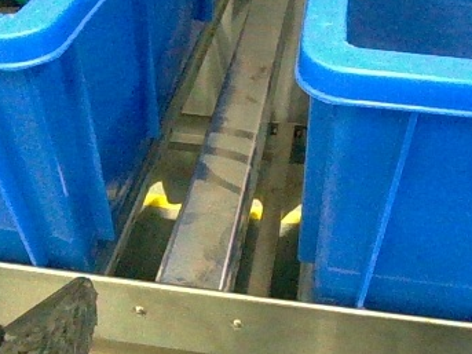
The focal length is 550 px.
**Question:** How far does the metal crossbar at pixel (175, 316) sit to either side of the jaws?
A: right 58 mm B: left 58 mm
**Answer:** B

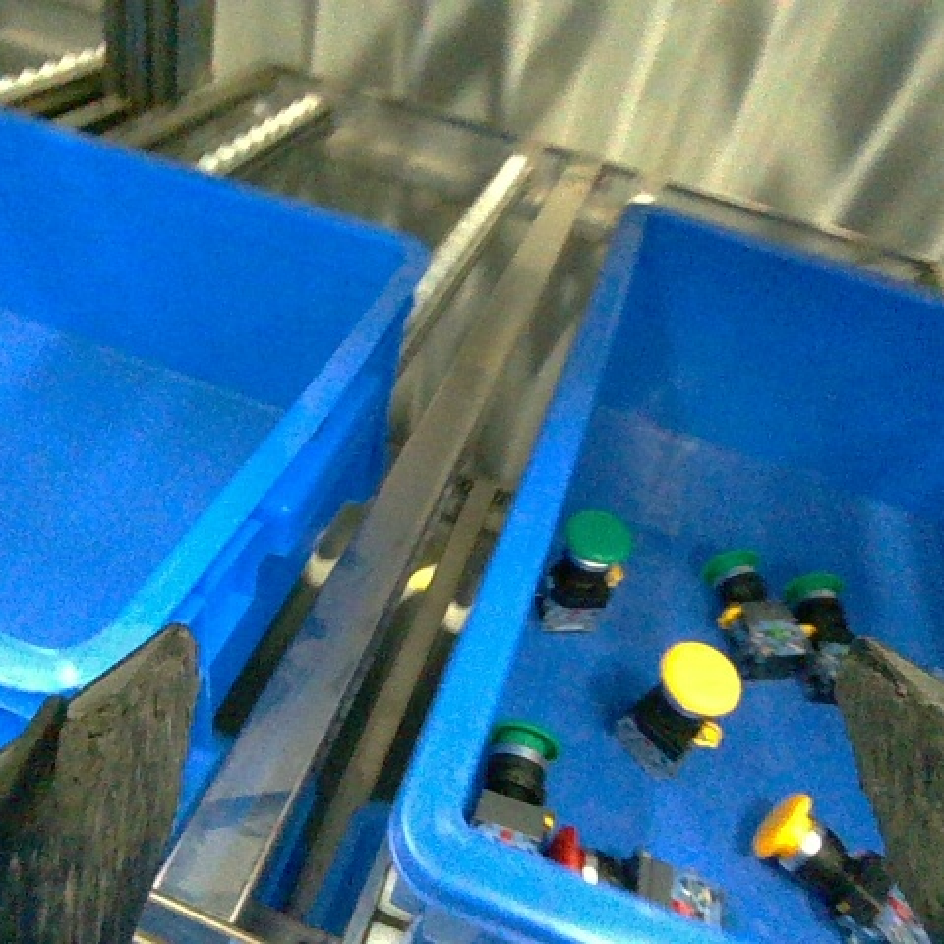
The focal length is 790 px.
**Question:** How far does the yellow button sit to either side of the jaws?
A: right 118 mm B: left 118 mm
**Answer:** A

